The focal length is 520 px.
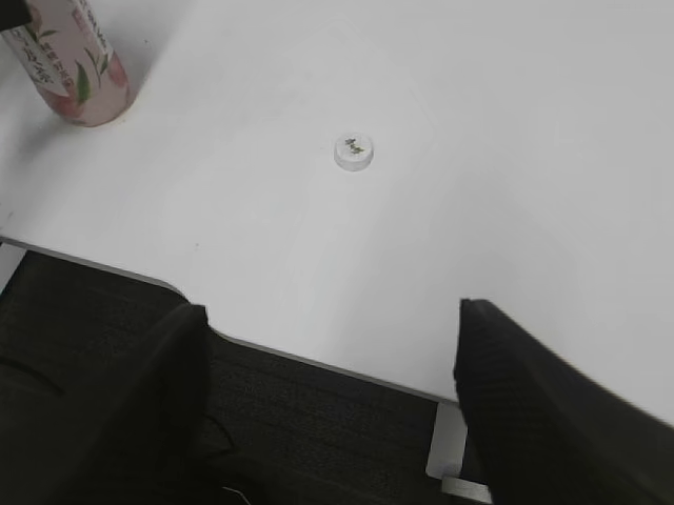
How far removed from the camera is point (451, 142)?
0.404m

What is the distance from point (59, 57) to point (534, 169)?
34.2 centimetres

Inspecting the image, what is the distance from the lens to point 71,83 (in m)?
0.364

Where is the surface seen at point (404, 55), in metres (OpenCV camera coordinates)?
(0.056, -0.152, 0.444)

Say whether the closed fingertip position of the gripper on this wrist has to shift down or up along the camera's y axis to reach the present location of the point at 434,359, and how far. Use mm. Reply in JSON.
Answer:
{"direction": "down", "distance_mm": 55}

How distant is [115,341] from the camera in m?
1.136

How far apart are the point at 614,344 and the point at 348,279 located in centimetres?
17.6

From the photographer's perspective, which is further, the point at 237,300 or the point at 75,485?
the point at 237,300

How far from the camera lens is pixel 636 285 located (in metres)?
0.352

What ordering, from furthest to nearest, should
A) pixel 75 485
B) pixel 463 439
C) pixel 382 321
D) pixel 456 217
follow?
1. pixel 463 439
2. pixel 456 217
3. pixel 382 321
4. pixel 75 485

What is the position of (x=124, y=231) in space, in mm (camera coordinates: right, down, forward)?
(-153, -1, 371)

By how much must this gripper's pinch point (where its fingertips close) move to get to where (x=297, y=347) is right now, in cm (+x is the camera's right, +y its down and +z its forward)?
(-2.6, 4.9, 21.4)

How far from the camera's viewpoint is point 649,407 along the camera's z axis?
31.8 cm

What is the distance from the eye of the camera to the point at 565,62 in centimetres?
43.9

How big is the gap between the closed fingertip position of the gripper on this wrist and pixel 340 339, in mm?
221

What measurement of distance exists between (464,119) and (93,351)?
1.015 metres

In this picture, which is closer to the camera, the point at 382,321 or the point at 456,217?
the point at 382,321

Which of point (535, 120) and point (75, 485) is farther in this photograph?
point (535, 120)

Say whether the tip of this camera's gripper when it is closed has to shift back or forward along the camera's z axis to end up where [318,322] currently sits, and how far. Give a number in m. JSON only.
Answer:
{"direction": "forward", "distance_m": 0.221}

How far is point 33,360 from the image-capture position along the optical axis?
3.680 ft

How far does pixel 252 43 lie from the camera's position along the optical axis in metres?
0.450

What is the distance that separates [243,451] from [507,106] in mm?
881

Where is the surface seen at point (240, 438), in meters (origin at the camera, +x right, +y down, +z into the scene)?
(-0.199, 0.413, 1.046)

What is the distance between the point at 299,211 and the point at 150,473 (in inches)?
11.69

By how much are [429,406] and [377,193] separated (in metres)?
0.804

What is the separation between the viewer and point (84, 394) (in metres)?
0.081

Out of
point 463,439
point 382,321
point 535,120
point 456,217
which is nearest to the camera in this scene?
point 382,321
